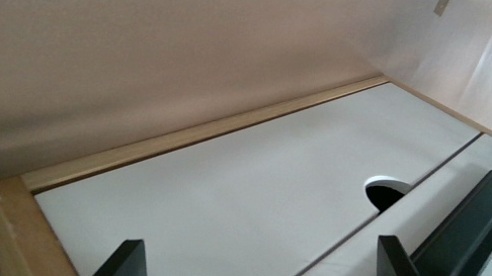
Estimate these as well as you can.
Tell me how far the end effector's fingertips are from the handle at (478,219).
12.7 centimetres
